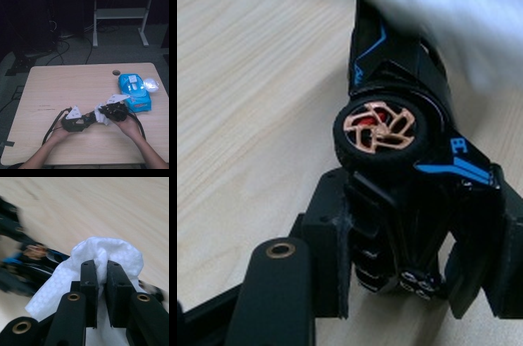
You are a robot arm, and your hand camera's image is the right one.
estimated 3D distance, the black toy car near 402,131 to the surface at 221,216 (centimeters):
10.0
closer: the black toy car near 402,131 or the surface at 349,30:
black toy car near 402,131
more distant of the surface at 360,274 / the surface at 516,128:
surface at 516,128
larger camera distance the surface at 507,304 or the surface at 247,22:
surface at 247,22
estimated depth of the surface at 516,306 (centimeters):
7.4
distance camera to the surface at 221,216 (centimeters):
14.6
the surface at 507,304–the surface at 516,306 distance (centimeters):
0.2
